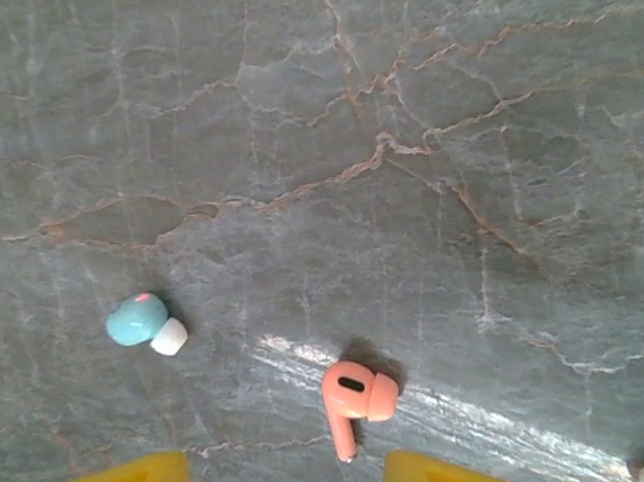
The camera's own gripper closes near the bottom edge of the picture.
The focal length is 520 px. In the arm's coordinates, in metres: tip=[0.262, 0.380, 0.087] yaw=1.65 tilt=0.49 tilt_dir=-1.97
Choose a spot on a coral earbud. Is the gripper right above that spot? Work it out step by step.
Coral earbud: pixel (357, 397)
Going straight down, the gripper lands at: (383, 353)
Offset right in the image ≈ -0.004 m
Offset up in the image ≈ -0.009 m
Image right, in the arm's axes = (cos(yaw), sin(yaw)) = (cos(1.65), sin(1.65)) = (-0.079, 0.997)
Image up, in the arm's axes = (-sin(yaw), cos(yaw)) = (-0.997, -0.079)
Move = offset right · image right + offset up · image up = -0.004 · (-0.079, 0.997) + (-0.009) · (-0.997, -0.079) = (0.009, -0.003) m
Goal = tip + move = (0.262, 0.380) + (0.009, -0.003) = (0.271, 0.377) m
Distance to move = √(0.009² + (-0.003)²) = 0.009 m
Lined up (within 0.02 m)? 0.009 < 0.02, so yes
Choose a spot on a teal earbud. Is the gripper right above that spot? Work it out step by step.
Teal earbud: pixel (140, 321)
Going straight down, the gripper lands at: (383, 353)
Offset right in the image ≈ -0.075 m
Offset up in the image ≈ 0.004 m
Image right, in the arm's axes = (cos(yaw), sin(yaw)) = (cos(1.65), sin(1.65)) = (-0.079, 0.997)
Image up, in the arm's axes = (-sin(yaw), cos(yaw)) = (-0.997, -0.079)
Move = offset right · image right + offset up · image up = -0.075 · (-0.079, 0.997) + 0.004 · (-0.997, -0.079) = (0.002, -0.075) m
Goal = tip + move = (0.262, 0.380) + (0.002, -0.075) = (0.264, 0.305) m
Distance to move = √(0.002² + (-0.075)²) = 0.075 m
Lined up (within 0.02 m)? 0.075 ≥ 0.02, so no
